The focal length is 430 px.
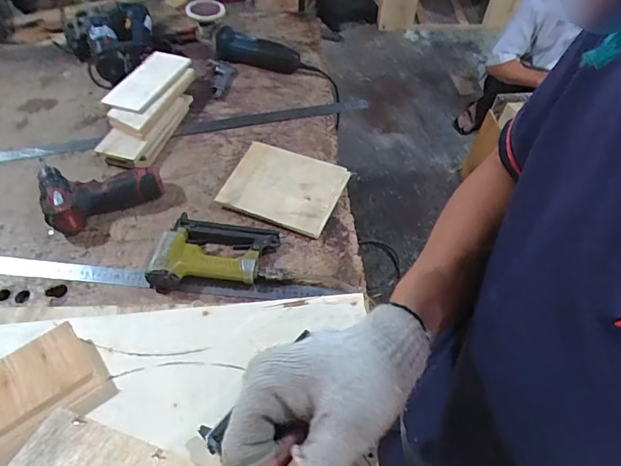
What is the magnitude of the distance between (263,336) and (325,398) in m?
0.392

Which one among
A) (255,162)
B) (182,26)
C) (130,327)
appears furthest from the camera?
(182,26)

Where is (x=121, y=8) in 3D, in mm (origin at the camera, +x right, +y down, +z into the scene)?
(-480, -571, 1090)

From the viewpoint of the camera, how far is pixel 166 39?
1.130 m

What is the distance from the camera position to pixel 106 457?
0.860ft

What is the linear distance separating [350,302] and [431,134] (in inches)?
56.88

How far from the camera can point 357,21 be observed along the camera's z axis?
2356 mm

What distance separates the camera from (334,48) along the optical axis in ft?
7.367

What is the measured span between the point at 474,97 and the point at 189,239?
1660mm

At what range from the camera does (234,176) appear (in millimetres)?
809

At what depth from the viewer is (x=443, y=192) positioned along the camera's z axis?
178.6 cm

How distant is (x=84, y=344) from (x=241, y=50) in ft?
2.481

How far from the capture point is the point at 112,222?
2.551ft

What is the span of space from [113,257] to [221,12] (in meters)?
0.650

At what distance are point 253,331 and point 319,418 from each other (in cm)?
40.0

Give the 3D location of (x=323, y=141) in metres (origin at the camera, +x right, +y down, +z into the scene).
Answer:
(0.027, -0.188, 0.884)

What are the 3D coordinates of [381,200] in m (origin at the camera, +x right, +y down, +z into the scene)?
(0.280, -0.129, 1.697)

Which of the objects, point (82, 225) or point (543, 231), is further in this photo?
point (82, 225)

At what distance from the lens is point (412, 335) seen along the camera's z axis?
279mm

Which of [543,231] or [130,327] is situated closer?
[543,231]

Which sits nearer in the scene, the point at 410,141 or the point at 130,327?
the point at 130,327

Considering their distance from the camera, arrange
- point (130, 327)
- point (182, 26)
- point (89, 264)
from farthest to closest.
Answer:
point (182, 26), point (89, 264), point (130, 327)

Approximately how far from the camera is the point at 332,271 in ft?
2.373
